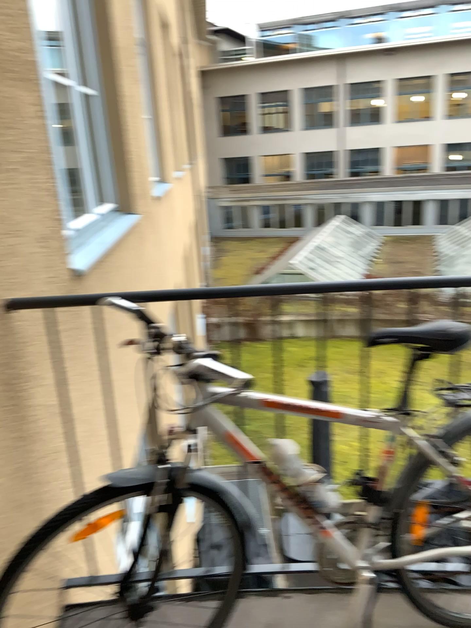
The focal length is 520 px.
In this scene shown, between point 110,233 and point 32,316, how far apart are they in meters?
1.42

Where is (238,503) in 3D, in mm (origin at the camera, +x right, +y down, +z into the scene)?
(10, 531, 1419)

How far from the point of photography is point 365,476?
139 cm

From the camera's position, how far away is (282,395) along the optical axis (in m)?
1.27

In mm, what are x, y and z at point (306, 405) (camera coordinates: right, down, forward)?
(178, 241, 1292)

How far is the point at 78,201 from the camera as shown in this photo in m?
3.83

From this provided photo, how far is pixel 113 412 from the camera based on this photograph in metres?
2.79

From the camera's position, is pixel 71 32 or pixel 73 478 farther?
pixel 71 32

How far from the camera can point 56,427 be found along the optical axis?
5.89 ft

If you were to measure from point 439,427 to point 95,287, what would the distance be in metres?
2.08

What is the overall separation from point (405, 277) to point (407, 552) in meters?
0.77

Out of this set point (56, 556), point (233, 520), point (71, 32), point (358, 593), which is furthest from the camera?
point (71, 32)

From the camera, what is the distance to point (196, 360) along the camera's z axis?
105 cm

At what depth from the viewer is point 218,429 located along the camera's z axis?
1291 millimetres

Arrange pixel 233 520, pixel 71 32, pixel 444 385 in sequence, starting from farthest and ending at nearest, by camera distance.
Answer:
1. pixel 71 32
2. pixel 233 520
3. pixel 444 385

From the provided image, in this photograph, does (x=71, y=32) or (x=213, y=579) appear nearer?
(x=213, y=579)

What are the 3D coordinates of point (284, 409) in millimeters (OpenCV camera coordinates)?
(123, 251, 1281)

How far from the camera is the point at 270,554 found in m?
1.73

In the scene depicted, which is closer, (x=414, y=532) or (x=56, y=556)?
(x=414, y=532)

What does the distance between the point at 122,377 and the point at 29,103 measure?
168 centimetres

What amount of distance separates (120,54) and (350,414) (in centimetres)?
317

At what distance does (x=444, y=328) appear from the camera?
1.31 meters

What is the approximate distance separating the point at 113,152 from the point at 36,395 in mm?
2485
